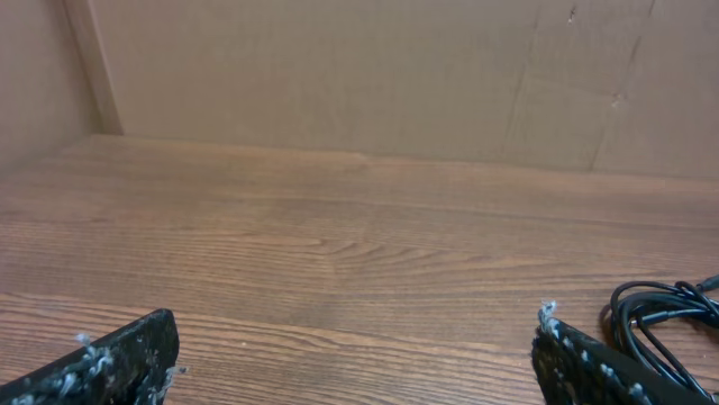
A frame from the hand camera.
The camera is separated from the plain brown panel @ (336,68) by 56.4 centimetres.
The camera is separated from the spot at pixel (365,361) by 27.8 centimetres.
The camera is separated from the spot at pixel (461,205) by 48.4 centimetres.
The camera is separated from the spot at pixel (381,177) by 54.6 centimetres.
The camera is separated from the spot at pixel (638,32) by 49.7 centimetres.
